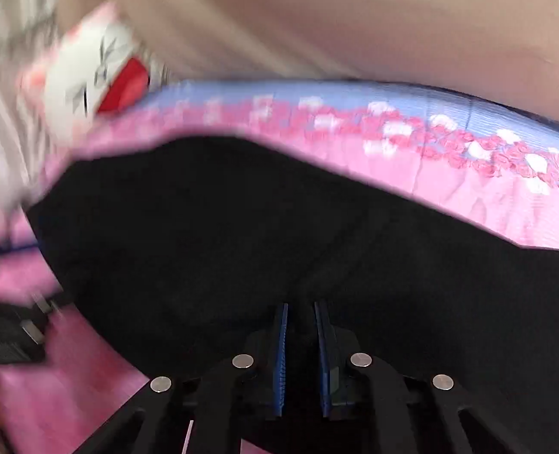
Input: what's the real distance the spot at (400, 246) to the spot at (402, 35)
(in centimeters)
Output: Roughly 29.2 cm.
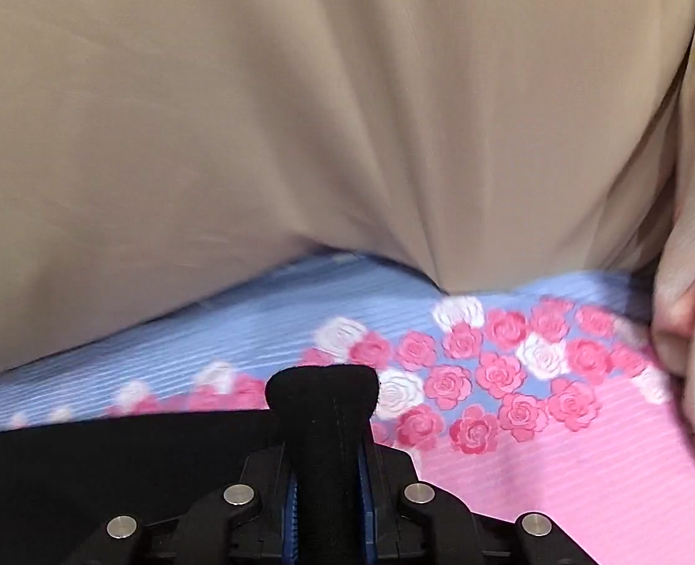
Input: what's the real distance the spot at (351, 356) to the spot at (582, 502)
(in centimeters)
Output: Roughly 18.8 cm.
